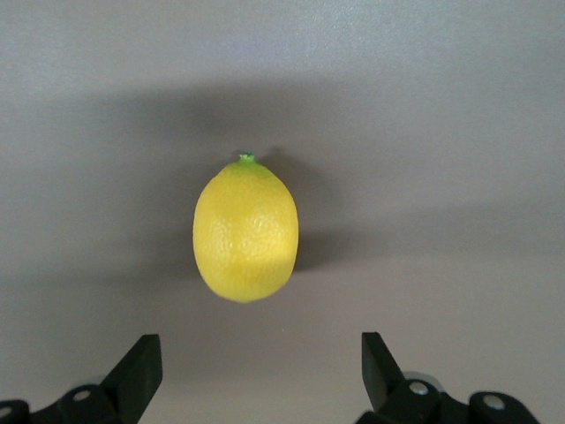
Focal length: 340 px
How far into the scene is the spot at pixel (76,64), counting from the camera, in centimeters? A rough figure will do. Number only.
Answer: 21
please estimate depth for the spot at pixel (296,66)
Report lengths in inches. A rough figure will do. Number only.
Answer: 8
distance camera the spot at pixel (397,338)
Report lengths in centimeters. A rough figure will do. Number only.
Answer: 28
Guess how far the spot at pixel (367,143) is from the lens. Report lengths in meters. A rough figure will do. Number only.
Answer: 0.22
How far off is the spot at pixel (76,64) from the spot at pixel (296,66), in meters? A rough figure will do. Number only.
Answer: 0.14
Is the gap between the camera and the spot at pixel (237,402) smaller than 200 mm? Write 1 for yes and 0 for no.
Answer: 0
